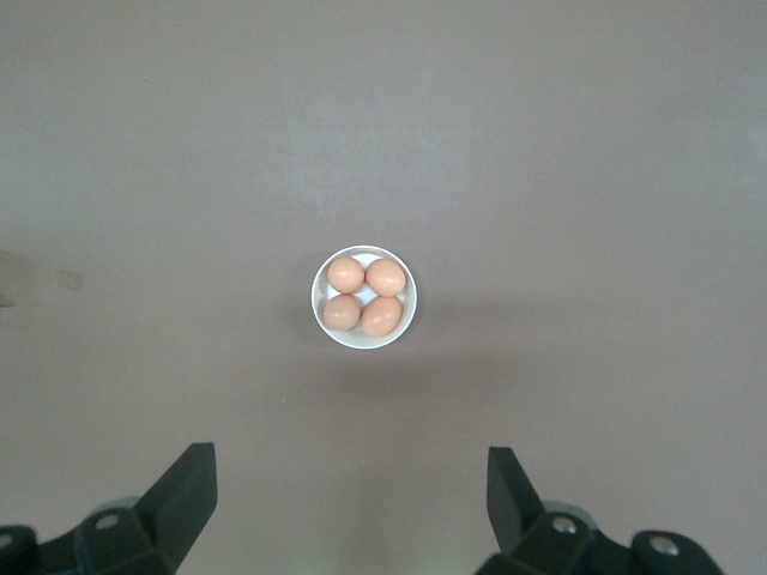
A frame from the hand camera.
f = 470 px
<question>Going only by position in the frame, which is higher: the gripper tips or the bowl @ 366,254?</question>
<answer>The bowl @ 366,254.</answer>
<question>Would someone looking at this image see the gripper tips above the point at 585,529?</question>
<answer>Yes.</answer>
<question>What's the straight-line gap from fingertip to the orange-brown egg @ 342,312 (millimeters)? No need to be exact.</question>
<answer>363 millimetres.</answer>
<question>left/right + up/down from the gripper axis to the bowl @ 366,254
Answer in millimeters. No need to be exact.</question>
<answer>Left: 10 millimetres / up: 56 millimetres.</answer>
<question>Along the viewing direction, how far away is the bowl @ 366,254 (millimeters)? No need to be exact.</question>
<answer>550 millimetres.</answer>
